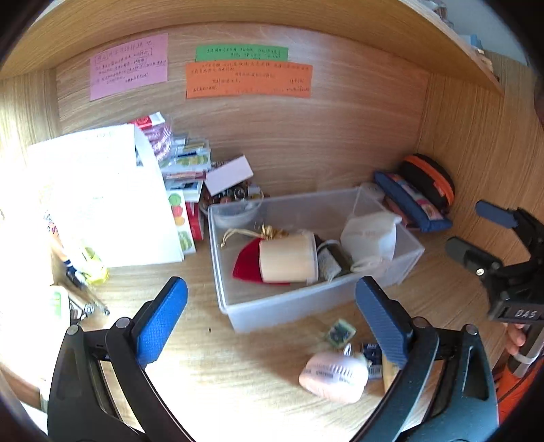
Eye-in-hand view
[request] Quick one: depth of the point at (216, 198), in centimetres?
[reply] 31.1 centimetres
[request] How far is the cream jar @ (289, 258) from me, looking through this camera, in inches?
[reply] 9.1 inches
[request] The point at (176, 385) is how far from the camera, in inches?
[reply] 5.9 inches
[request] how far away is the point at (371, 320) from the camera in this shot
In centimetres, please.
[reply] 8.3 centimetres
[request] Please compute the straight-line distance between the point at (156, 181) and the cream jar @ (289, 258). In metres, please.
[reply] 0.176 metres
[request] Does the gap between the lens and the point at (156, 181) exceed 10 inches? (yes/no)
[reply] No
